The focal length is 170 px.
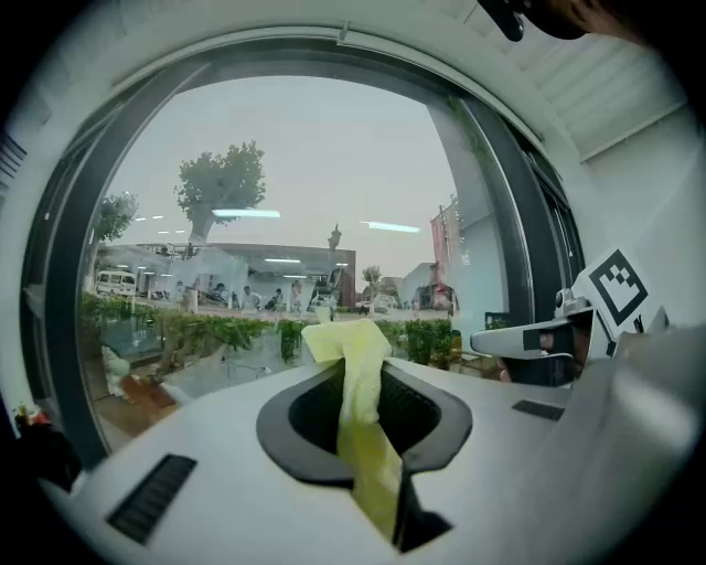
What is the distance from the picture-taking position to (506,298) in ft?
1.812

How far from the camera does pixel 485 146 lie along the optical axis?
57.9 centimetres
